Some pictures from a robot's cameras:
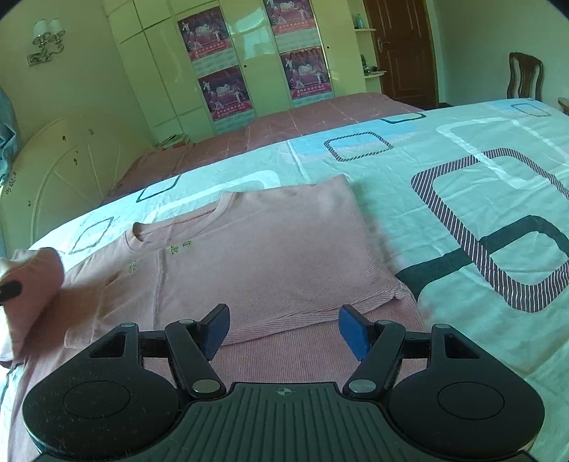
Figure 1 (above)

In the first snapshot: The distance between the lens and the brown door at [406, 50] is 2187 mm.
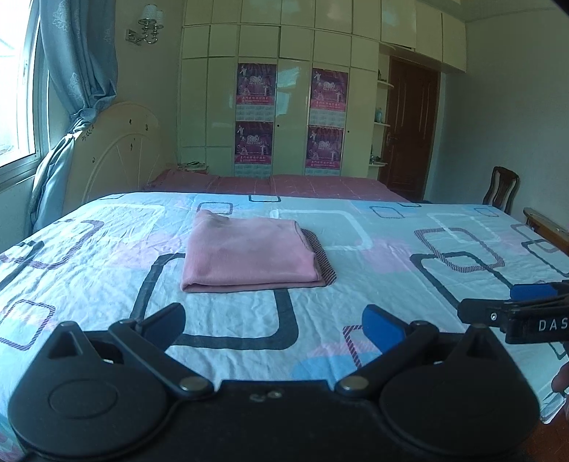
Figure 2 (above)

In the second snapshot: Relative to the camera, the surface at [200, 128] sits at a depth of 2569 mm.
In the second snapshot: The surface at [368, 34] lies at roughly 2281 mm from the camera.
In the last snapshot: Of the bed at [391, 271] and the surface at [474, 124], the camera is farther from the surface at [474, 124].
